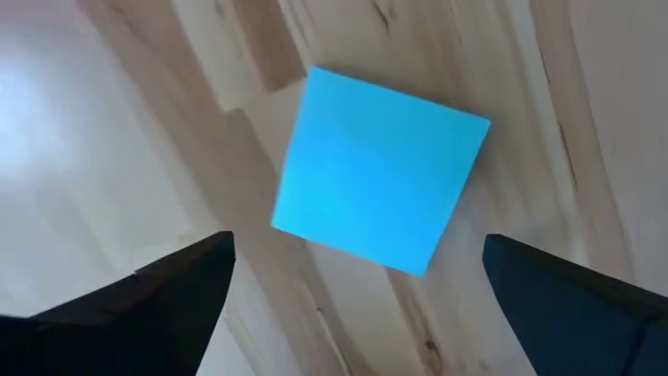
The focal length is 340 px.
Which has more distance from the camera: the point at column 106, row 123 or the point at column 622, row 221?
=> the point at column 106, row 123
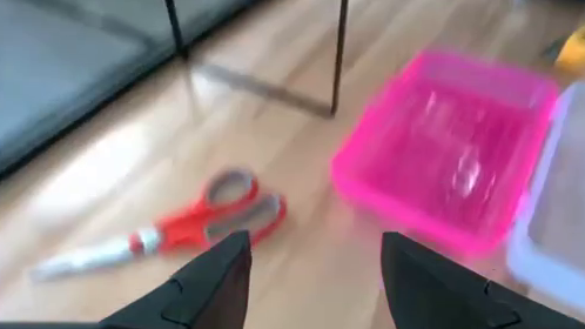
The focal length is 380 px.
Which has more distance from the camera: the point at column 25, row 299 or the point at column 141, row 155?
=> the point at column 141, row 155
